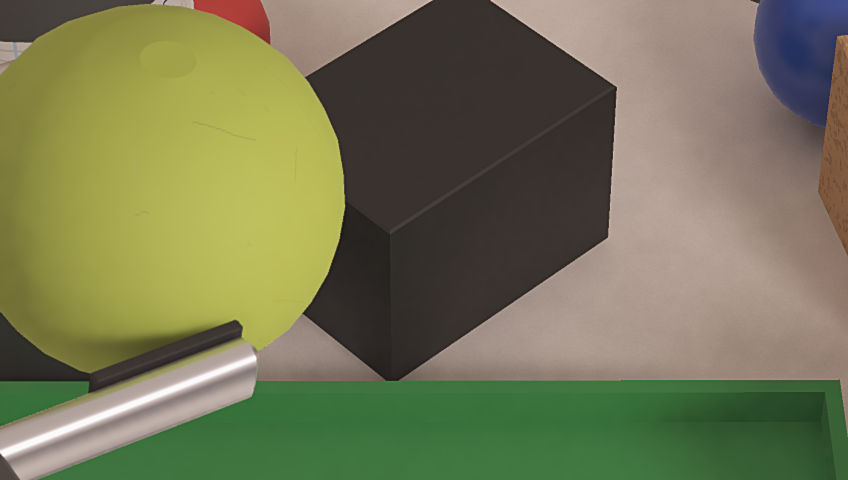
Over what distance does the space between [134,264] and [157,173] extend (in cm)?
1.5

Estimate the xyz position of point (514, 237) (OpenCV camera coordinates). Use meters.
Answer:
(0.029, -0.001, 0.976)

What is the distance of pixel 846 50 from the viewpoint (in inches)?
38.56

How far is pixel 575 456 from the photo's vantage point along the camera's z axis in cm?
94.6

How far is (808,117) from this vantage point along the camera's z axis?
3.403 feet

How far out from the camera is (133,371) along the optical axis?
1.616ft

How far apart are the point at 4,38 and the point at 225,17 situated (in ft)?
0.564

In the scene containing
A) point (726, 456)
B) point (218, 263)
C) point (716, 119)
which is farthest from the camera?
point (716, 119)

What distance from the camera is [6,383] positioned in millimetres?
950

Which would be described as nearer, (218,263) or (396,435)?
(218,263)

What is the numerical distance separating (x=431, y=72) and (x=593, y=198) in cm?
7.1

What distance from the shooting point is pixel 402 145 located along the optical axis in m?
0.950

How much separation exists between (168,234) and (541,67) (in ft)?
1.619

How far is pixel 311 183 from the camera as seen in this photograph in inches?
19.96

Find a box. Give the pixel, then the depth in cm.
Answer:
(457,177), 94.0 cm

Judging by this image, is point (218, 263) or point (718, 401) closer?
point (218, 263)

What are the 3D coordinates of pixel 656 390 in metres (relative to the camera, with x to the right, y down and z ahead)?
(0.073, 0.047, 0.947)

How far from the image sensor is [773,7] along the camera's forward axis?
1.028 metres
